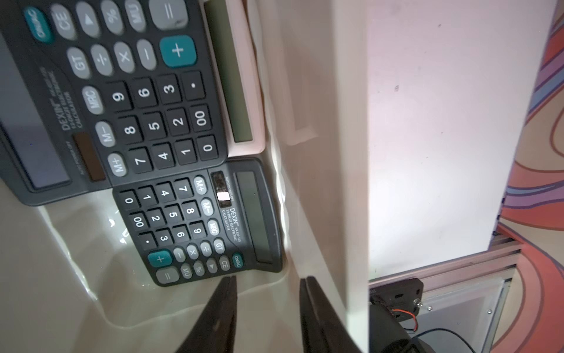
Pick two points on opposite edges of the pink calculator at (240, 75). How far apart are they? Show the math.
Real size ≈ 3.2 cm
Edge pixels: (216, 79), (257, 73)
Size in pixels = √((257 − 216)² + (79 − 73)²) = 41 px
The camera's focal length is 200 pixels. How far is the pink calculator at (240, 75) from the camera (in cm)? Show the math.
Distance from the camera = focal length × real size / size in pixels = 200 × 3.2 / 41 = 15.6 cm
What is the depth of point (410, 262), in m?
0.308
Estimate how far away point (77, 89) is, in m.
0.129
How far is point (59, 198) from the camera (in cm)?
14.2
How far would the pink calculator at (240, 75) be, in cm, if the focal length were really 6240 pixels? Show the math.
Distance from the camera = focal length × real size / size in pixels = 6240 × 3.2 / 41 = 487.0 cm
